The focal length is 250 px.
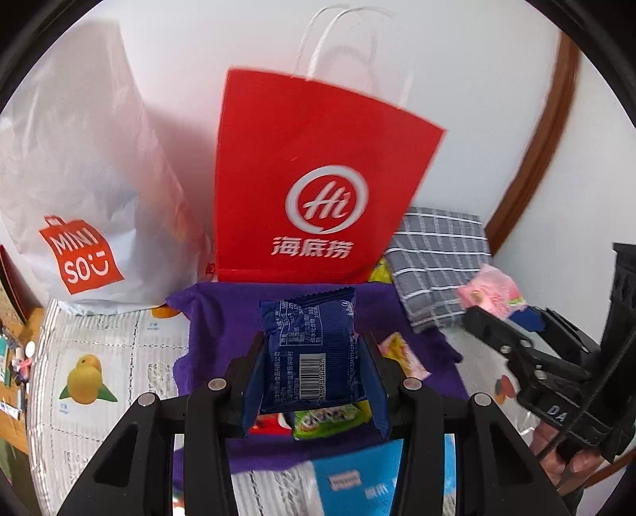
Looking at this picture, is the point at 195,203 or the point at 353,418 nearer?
the point at 353,418

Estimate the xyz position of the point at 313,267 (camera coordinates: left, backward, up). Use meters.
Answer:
(0.001, -0.316, 0.010)

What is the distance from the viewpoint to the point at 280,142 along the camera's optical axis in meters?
0.184

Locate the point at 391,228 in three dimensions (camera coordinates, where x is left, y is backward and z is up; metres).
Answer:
(-0.100, -0.301, 0.061)

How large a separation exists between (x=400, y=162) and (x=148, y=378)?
14.14 inches

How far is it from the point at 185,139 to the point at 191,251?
0.505ft

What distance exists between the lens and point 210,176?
30.7 cm

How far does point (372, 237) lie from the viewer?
0.988 ft

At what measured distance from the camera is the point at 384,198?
258mm

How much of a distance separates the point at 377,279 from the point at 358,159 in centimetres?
21.0

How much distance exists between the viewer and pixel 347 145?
0.655 ft

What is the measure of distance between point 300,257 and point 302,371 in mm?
207

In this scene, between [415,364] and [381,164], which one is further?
[415,364]

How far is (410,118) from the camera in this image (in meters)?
0.188

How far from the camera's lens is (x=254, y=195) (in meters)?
0.219

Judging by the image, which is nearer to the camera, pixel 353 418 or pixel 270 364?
pixel 270 364

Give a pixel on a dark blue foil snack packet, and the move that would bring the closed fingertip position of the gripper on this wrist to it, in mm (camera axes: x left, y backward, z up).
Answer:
[312,349], offset (0, 27, 2)

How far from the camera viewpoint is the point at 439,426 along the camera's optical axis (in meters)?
0.052
